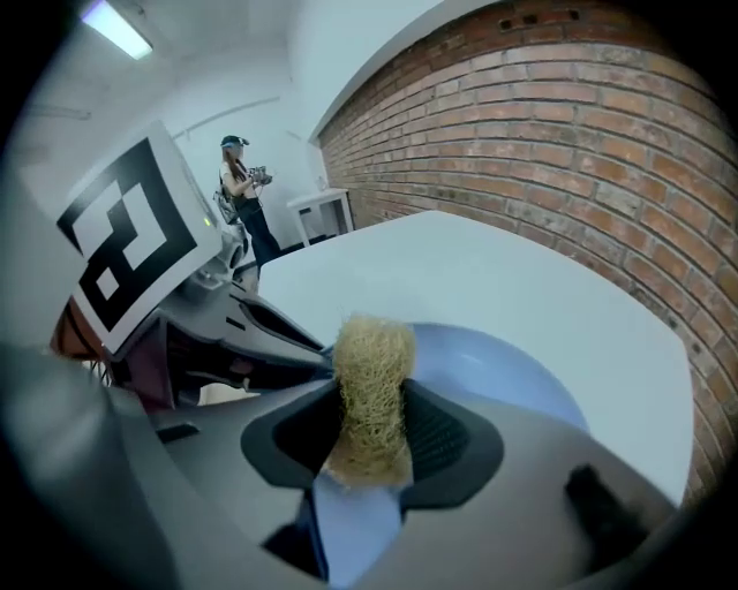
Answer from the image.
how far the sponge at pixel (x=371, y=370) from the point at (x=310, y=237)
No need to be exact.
296 cm.

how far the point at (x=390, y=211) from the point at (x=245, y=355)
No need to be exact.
122 cm.

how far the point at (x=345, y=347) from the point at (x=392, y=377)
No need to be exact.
3 cm.

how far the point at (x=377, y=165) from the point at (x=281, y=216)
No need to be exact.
184 cm.

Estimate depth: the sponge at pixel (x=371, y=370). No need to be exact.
9 cm.

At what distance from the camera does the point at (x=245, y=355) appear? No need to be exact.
7 cm.

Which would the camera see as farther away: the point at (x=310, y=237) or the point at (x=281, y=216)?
The point at (x=310, y=237).

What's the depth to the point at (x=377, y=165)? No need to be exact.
99 cm.

